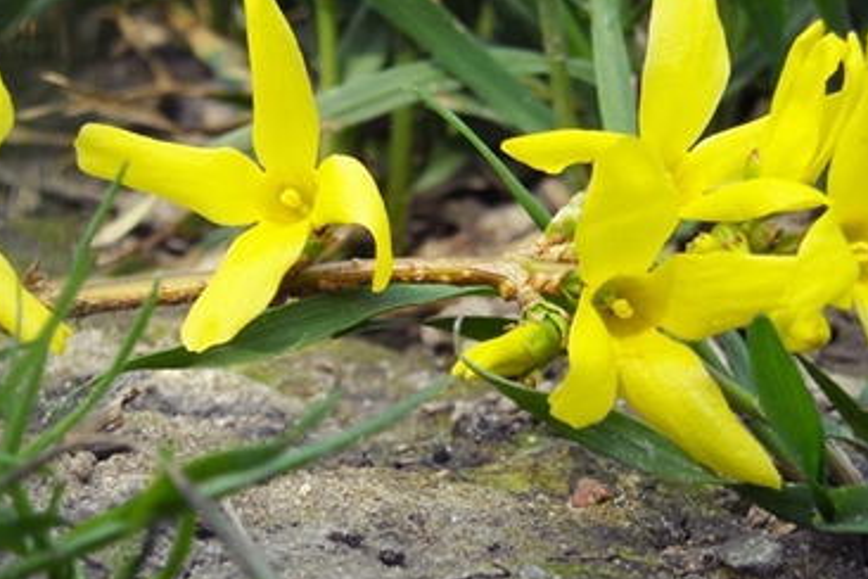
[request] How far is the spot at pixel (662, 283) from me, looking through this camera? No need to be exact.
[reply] Roughly 0.20 metres
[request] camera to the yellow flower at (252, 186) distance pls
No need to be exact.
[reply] Roughly 0.21 metres
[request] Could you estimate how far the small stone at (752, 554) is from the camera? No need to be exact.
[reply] Roughly 0.21 metres
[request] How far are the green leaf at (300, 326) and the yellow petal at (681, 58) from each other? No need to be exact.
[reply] Roughly 0.04 metres
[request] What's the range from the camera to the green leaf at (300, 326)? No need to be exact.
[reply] Roughly 0.21 metres
